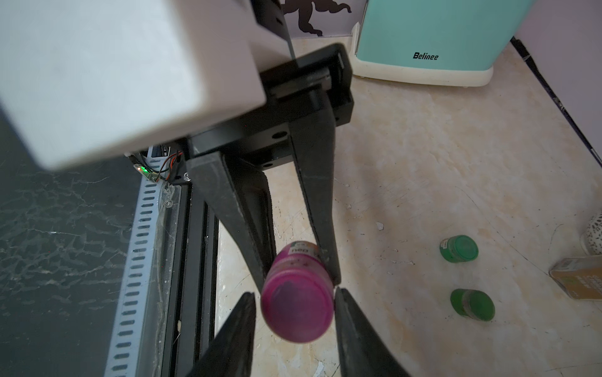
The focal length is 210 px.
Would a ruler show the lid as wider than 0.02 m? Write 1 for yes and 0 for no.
1
